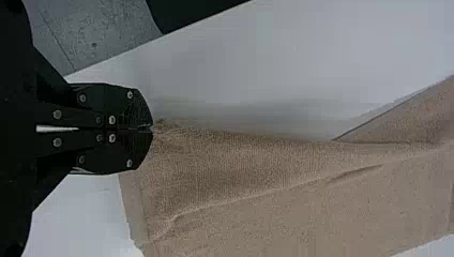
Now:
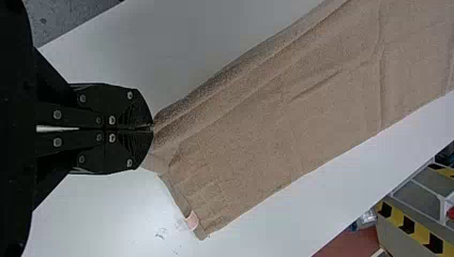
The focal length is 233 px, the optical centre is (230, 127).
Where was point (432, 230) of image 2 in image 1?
out of view
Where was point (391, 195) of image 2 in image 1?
out of view
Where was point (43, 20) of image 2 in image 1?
[94, 45]
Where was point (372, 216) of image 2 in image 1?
out of view
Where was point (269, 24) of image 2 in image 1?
[311, 88]
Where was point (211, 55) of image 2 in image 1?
[232, 118]
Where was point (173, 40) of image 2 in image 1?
[188, 96]
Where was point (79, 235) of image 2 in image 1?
out of view
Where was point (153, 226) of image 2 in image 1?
out of view
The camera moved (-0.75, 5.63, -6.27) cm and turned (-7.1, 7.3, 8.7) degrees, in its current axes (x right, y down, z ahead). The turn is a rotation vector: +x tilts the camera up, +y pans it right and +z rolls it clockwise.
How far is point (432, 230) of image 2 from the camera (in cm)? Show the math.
In image 1: out of view, so can't triangulate
Depth by eye ≈ 176.1 cm
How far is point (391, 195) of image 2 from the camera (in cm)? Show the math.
In image 1: out of view, so can't triangulate
Depth by eye ≈ 206.9 cm
